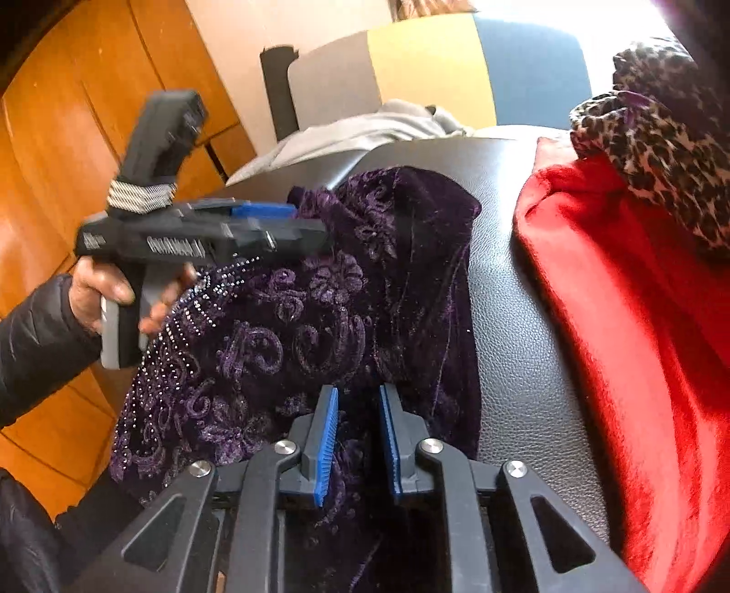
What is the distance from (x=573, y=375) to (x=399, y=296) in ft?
0.305

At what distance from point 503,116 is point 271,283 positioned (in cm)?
94.2

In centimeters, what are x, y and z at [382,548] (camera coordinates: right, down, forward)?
(1.0, 9.6, 8.6)

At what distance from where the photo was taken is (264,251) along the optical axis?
0.134 meters

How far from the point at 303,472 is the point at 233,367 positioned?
0.255 feet

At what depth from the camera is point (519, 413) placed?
0.303ft

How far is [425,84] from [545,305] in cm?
94.1

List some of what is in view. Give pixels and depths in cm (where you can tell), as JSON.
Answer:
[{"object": "red fleece cloth", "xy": [616, 297]}, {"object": "leopard-print fabric", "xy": [662, 151]}, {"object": "dark padded sleeve", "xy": [41, 338]}, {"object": "black leather seat", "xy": [516, 365], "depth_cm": 10.6}, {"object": "grey garment", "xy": [365, 128], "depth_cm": 66.7}]

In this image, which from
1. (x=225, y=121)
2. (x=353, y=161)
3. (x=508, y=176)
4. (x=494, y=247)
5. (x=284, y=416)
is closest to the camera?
(x=284, y=416)

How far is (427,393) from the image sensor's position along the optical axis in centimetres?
11.7

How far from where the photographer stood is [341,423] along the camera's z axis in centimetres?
11.7

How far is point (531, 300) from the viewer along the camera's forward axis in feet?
0.412

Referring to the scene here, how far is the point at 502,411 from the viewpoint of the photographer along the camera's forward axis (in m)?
0.096

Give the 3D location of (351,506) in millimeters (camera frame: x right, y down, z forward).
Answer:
(-3, 79, 98)

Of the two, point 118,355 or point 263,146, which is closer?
point 118,355

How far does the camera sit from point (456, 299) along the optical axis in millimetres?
131

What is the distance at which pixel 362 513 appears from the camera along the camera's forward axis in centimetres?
9.6
